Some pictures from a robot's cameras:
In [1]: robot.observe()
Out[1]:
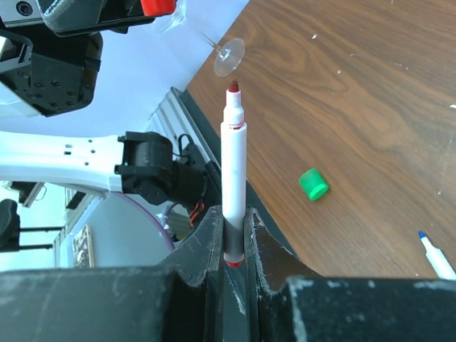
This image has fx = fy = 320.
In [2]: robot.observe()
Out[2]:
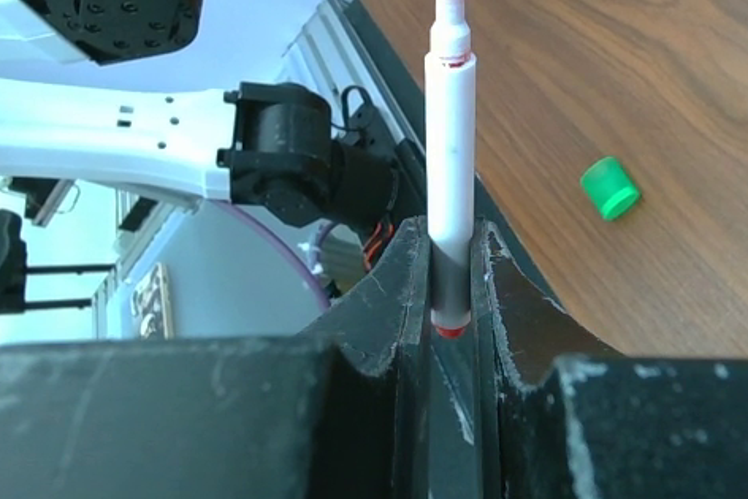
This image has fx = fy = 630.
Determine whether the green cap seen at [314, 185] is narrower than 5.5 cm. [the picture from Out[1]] Yes
